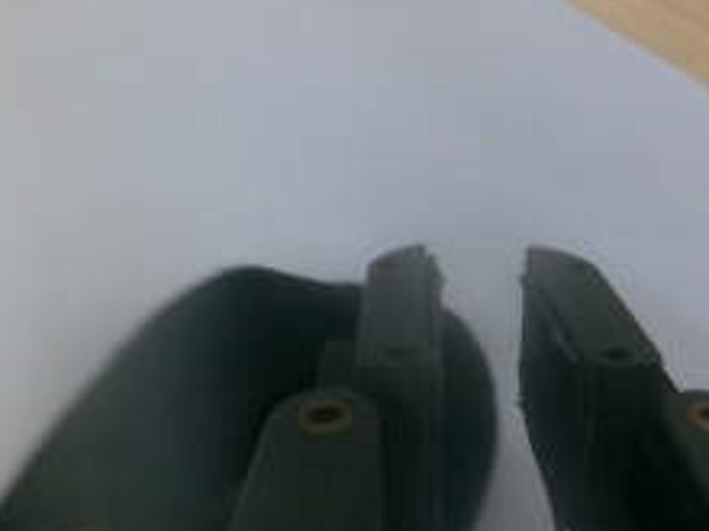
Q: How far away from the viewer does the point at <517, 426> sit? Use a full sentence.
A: The point at <517, 426> is at a depth of 12.9 centimeters.
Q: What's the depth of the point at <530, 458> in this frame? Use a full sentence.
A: The range from the camera to the point at <530, 458> is 12.4 centimeters.
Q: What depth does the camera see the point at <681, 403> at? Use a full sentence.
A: The distance between the lens and the point at <681, 403> is 7.0 centimeters.
